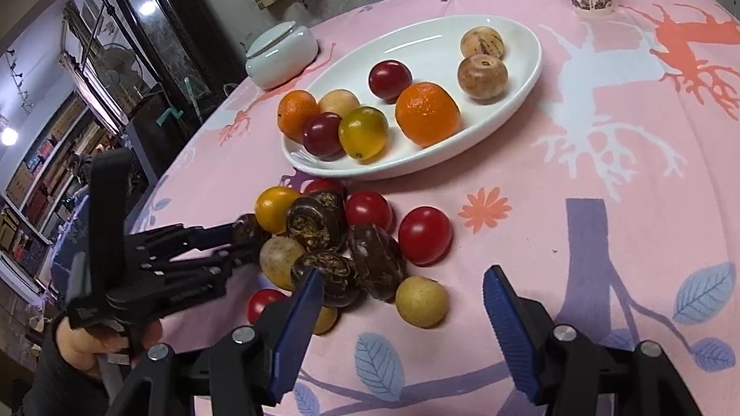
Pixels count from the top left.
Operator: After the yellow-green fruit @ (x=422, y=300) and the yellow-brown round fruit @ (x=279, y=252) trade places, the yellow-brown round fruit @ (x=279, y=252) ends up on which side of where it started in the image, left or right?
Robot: right
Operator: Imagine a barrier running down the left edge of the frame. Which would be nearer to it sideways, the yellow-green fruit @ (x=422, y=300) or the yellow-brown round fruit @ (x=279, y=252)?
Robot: the yellow-brown round fruit
